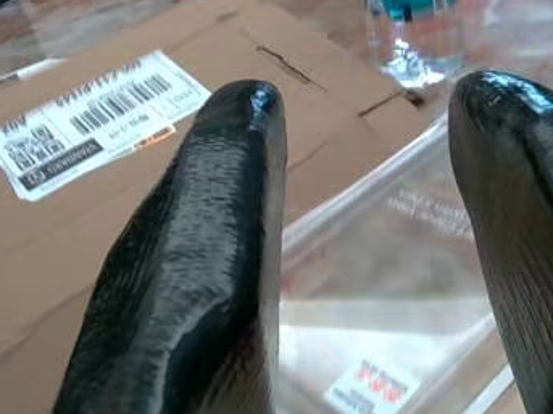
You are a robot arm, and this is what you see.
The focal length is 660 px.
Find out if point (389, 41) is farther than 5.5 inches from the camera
yes

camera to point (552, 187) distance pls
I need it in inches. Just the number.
2.5

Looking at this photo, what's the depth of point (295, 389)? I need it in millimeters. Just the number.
204

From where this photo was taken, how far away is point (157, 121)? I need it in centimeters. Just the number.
26.1

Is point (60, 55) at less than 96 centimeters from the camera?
yes

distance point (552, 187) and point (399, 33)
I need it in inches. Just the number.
11.0

